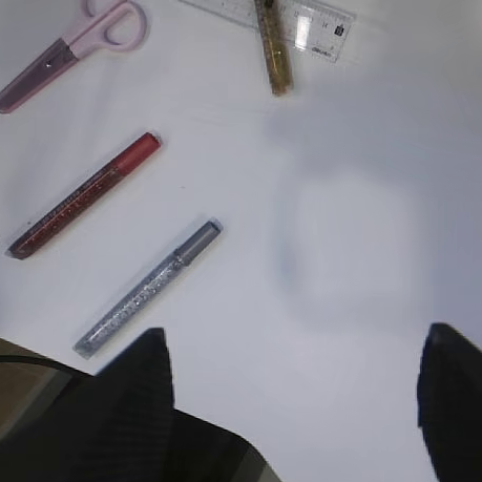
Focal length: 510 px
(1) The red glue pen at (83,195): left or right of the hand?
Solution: left
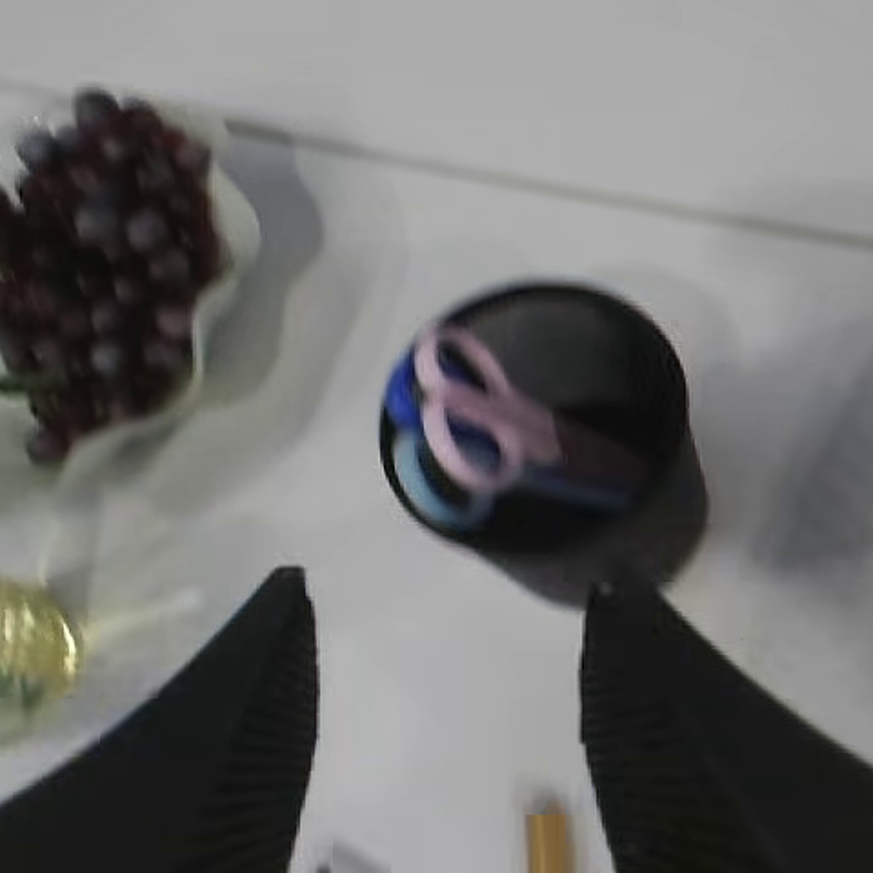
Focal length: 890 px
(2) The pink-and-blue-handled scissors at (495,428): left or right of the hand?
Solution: right
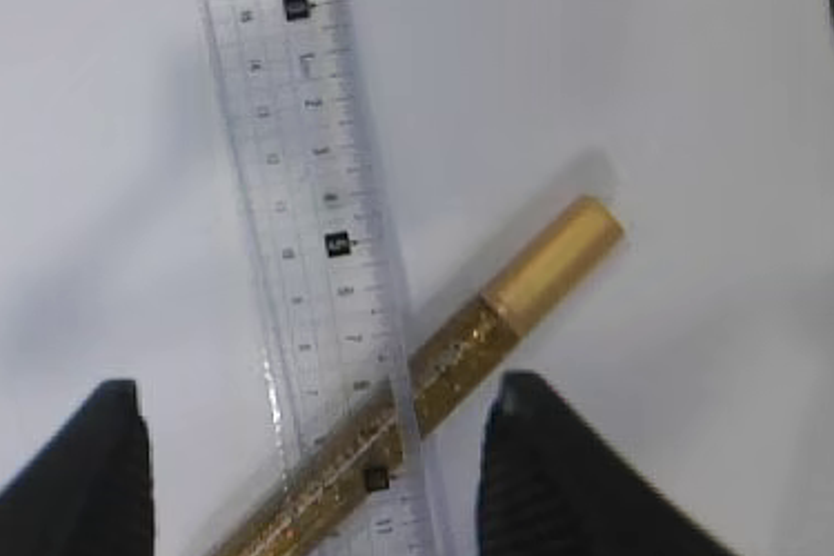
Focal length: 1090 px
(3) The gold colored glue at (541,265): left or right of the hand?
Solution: right
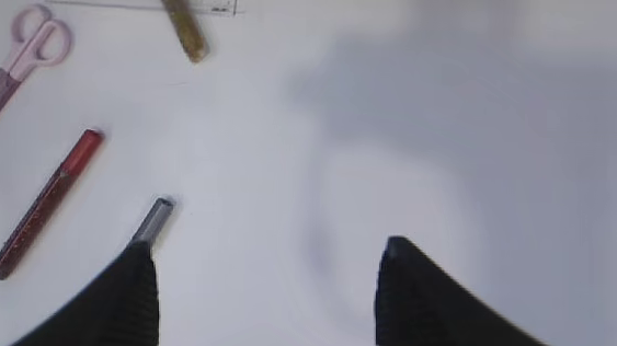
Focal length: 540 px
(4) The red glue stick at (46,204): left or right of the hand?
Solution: left
